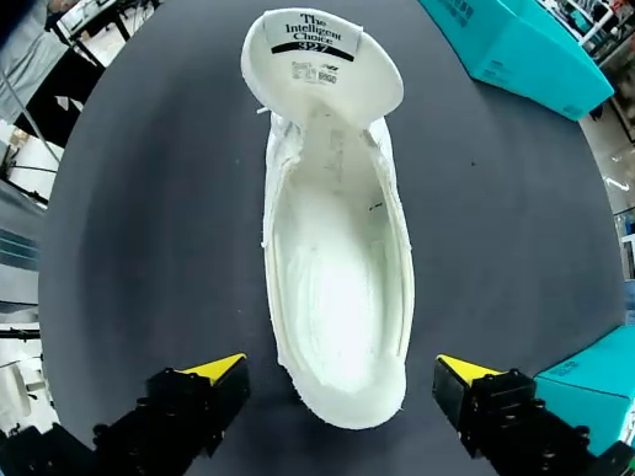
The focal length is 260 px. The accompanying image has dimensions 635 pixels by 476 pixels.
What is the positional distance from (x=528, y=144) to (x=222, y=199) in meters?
0.393

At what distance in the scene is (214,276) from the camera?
21.0 cm

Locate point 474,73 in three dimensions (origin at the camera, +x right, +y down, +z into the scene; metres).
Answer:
(0.220, -0.255, 0.274)

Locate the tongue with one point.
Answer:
[321,55]

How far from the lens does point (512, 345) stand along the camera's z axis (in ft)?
0.633

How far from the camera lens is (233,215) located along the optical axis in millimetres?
224

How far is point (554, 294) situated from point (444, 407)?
0.259 meters

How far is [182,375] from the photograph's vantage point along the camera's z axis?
7.1 centimetres

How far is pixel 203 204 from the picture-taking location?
0.743 ft

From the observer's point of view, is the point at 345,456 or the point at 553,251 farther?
the point at 553,251

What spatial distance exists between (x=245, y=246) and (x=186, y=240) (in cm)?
6.0

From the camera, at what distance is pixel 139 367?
188 millimetres

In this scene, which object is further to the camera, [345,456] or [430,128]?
[430,128]

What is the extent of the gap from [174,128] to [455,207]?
1.051ft

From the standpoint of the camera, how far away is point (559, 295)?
20.5cm

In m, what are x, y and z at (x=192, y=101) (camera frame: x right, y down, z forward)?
(-0.157, -0.171, 0.261)

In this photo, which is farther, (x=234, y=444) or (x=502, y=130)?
(x=502, y=130)

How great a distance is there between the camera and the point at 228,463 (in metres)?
0.166
